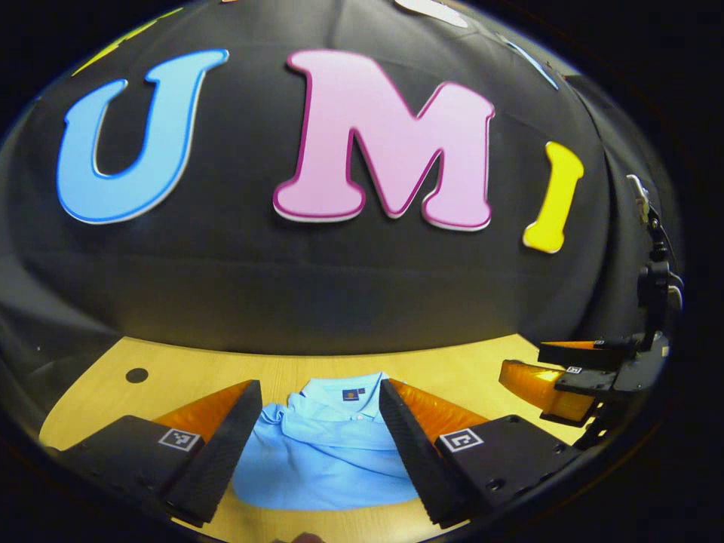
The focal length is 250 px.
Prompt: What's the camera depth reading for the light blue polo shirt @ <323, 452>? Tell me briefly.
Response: Around 24.9 cm.

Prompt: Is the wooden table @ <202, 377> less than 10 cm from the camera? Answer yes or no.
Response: no

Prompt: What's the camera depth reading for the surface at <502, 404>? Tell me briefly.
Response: I'd estimate 33.2 cm.

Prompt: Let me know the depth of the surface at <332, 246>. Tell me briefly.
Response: Its depth is about 32.7 cm.

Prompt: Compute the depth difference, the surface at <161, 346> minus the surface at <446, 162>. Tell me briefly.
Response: 6.8 cm farther.

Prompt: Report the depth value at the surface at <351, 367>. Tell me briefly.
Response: 44.7 cm from the camera.

